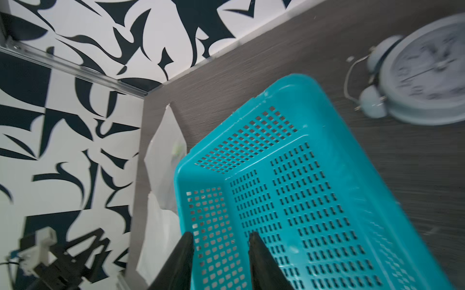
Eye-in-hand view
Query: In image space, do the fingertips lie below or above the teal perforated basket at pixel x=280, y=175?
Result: The fingertips appear below the teal perforated basket at pixel x=280, y=175 in the picture.
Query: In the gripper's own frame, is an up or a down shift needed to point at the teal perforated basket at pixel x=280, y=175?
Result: In the gripper's own frame, pointing straight at the teal perforated basket at pixel x=280, y=175 requires the gripper to move down.
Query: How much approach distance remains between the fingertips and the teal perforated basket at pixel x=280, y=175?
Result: Still 0.157 meters.
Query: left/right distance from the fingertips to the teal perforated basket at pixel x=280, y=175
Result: For the teal perforated basket at pixel x=280, y=175: 0.090 meters to the right.
